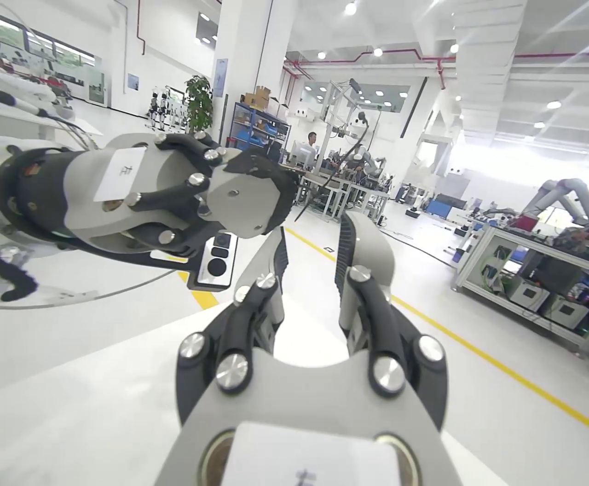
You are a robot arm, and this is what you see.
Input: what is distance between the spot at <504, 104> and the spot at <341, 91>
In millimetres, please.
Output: About 4203mm.
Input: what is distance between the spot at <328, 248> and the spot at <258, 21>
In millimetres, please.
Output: About 4357mm.
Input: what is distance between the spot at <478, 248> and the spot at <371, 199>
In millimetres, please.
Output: About 2151mm.
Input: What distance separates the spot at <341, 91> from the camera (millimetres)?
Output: About 3828mm.
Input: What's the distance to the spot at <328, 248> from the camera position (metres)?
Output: The camera is 2.75m from the spot at <328, 248>.
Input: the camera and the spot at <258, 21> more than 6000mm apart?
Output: nope
